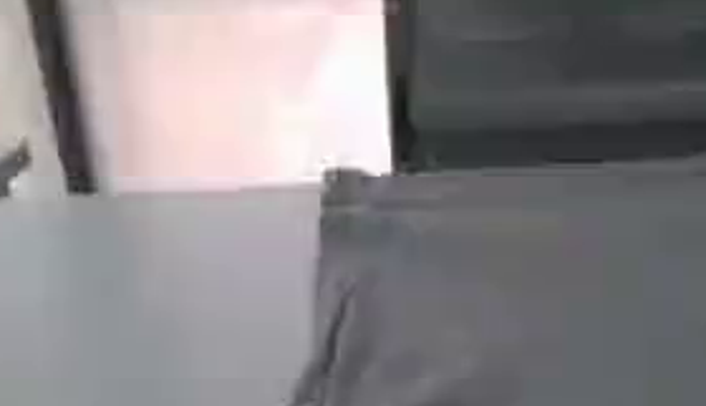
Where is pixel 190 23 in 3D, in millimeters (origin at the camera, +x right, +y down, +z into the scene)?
(-315, -346, 1695)

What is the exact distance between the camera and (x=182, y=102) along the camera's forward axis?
1.744 meters

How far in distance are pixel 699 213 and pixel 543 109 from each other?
0.612 m

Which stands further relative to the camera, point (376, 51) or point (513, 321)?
point (376, 51)

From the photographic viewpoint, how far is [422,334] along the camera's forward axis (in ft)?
1.267

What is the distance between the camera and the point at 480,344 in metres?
0.372

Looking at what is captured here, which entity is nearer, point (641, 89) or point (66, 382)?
point (66, 382)

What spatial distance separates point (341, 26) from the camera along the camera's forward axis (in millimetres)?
1651

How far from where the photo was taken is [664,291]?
1.339 feet

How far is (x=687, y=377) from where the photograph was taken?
0.333 meters

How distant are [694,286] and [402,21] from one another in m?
1.092

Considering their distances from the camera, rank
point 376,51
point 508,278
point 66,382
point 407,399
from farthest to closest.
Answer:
point 376,51, point 508,278, point 66,382, point 407,399

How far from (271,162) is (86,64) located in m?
0.415

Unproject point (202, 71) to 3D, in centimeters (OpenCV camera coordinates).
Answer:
(-29.6, -25.7, 172.1)

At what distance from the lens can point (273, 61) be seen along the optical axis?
1.693 m

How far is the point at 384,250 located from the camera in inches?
18.99

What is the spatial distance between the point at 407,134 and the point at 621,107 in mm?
294

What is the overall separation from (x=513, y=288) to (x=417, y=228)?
10.2 centimetres

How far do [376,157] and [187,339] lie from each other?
4.353 ft

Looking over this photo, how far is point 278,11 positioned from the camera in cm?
166.1

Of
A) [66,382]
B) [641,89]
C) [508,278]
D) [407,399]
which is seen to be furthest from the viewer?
[641,89]

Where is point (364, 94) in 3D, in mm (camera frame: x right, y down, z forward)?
(26, -211, 1682)
